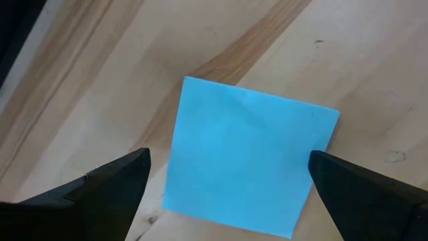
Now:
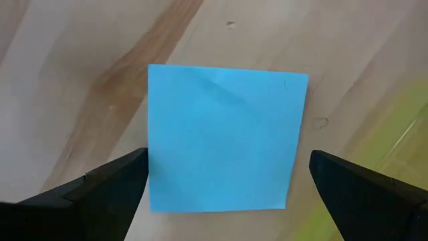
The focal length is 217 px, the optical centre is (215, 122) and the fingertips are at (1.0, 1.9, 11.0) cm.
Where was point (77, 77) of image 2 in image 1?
[166, 74]
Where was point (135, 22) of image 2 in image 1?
[226, 30]
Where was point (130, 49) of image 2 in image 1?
[217, 55]
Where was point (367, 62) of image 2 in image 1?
out of view
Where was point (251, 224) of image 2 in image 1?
out of view
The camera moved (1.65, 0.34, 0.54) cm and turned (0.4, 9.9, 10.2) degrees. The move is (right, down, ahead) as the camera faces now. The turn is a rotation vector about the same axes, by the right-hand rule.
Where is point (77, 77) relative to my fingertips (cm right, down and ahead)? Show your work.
Match in image 1: (166, 74)
Lens distortion: small
Corrected for the turn = (166, 74) rotated by (-0.4, -9.9, -10.2) degrees = (117, 86)
Disparity in x = 117 − 77 = 40 px
Pixels from centre = 117 − 215 = -98 px
Depth = (focal length × move right − pixels from centre × move ahead) ÷ disparity = (217 × 1.65 − (-98) × 0.54) ÷ 40 = (358.05 − (-52.92)) ÷ 40 = 410.97 ÷ 40 = 10.3 cm
Right of the camera = (x − centre x) × depth ÷ focal length = (77 − 215) × 10.3 ÷ 217 = -6.6 cm
Down from the camera = (y − centre y) × depth ÷ focal length = (77 − 122) × 10.3 ÷ 217 = -2.1 cm
Offset = (right, down, depth) − fingertips = (-6.6, -2.1, 10.3) − (1.0, 1.9, 11.0) = (-7.6, -4.0, -0.7) cm
Between the fingers? no
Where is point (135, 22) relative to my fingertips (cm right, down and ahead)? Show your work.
Match in image 1: (226, 30)
Lens distortion: small
Corrected for the turn = (226, 30) rotated by (-0.4, -9.9, -10.2) degrees = (172, 33)
Disparity in x = 172 − 135 = 37 px
Pixels from centre = 172 − 215 = -43 px
Depth = (focal length × move right − pixels from centre × move ahead) ÷ disparity = (217 × 1.65 − (-43) × 0.54) ÷ 37 = (358.05 − (-23.22)) ÷ 37 = 381.27 ÷ 37 = 10.3 cm
Right of the camera = (x − centre x) × depth ÷ focal length = (135 − 215) × 10.3 ÷ 217 = -3.8 cm
Down from the camera = (y − centre y) × depth ÷ focal length = (22 − 122) × 10.3 ÷ 217 = -4.7 cm
Offset = (right, down, depth) − fingertips = (-3.8, -4.7, 10.3) − (1.0, 1.9, 11.0) = (-4.8, -6.6, -0.7) cm
Between the fingers? no
